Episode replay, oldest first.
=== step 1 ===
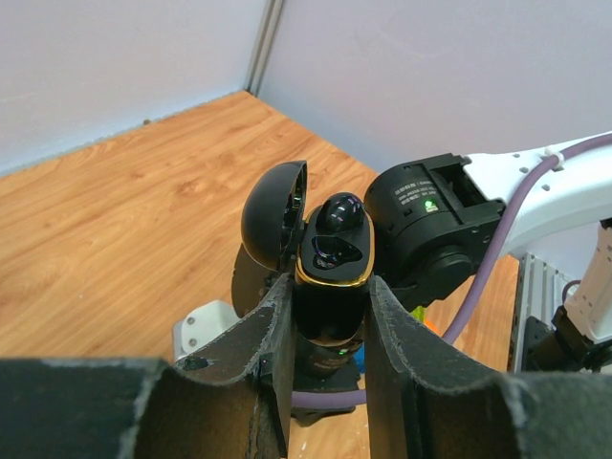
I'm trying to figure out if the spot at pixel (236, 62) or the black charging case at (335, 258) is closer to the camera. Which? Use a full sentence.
Between the black charging case at (335, 258) and the spot at pixel (236, 62), the nearer to the camera turns out to be the black charging case at (335, 258).

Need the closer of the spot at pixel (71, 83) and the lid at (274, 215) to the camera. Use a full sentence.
Between the spot at pixel (71, 83) and the lid at (274, 215), the lens is nearest to the lid at (274, 215).

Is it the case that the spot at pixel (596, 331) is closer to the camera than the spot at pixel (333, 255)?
no

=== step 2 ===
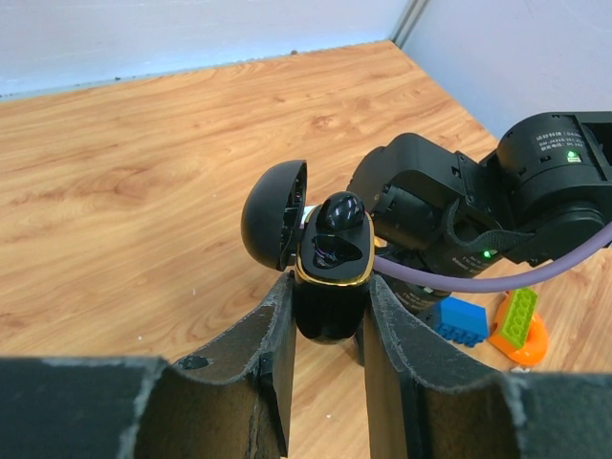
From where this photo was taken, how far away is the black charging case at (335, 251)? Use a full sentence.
From the viewpoint of this photo, the black charging case at (335, 251) is 12.1cm away.

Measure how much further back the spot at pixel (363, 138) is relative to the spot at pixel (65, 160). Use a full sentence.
Along the optical axis, the spot at pixel (363, 138) lies beyond the spot at pixel (65, 160) by 20.3cm.

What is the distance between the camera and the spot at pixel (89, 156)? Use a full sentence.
The distance between the lens and the spot at pixel (89, 156) is 46.1cm.

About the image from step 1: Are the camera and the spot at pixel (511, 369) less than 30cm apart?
no

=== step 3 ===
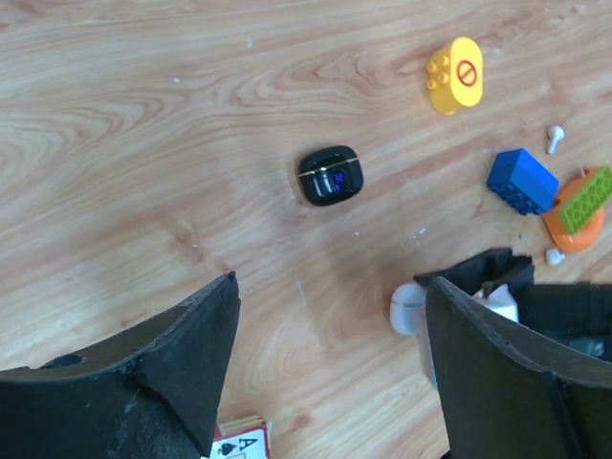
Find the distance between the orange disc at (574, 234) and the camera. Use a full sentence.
The orange disc at (574, 234) lies at roughly 43.3cm from the camera.

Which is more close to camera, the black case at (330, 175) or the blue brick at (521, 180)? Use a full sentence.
Of the blue brick at (521, 180) and the black case at (330, 175), the one nearer the lens is the black case.

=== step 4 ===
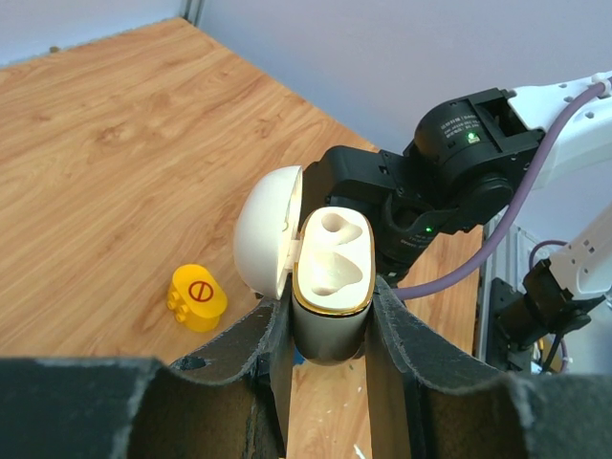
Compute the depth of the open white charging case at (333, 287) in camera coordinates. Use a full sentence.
From the look of it, the open white charging case at (333, 287) is 11.2cm from the camera.

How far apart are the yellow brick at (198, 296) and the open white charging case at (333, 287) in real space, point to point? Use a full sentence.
distance from the yellow brick at (198, 296) to the open white charging case at (333, 287) is roughly 31.8cm

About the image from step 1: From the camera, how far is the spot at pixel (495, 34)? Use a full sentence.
Relative to the camera, the spot at pixel (495, 34) sits at a depth of 70.8cm.

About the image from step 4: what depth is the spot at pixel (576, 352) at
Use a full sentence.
The distance between the lens and the spot at pixel (576, 352) is 64.4cm.

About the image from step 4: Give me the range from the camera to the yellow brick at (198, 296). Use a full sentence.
The camera's distance to the yellow brick at (198, 296) comes out to 40.6cm.

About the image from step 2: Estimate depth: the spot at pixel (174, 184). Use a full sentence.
The scene depth at the spot at pixel (174, 184) is 47.8cm.

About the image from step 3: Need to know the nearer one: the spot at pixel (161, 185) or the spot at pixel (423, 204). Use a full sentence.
For the spot at pixel (161, 185) versus the spot at pixel (423, 204), closer to the camera is the spot at pixel (161, 185).

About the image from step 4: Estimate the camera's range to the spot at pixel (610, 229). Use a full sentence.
In camera coordinates, the spot at pixel (610, 229) has a depth of 42.3cm.

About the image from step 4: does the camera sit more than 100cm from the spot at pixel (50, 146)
no

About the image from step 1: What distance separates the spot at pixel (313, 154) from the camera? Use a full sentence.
The camera sees the spot at pixel (313, 154) at a depth of 85.0cm.

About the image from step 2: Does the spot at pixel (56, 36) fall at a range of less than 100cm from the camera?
yes

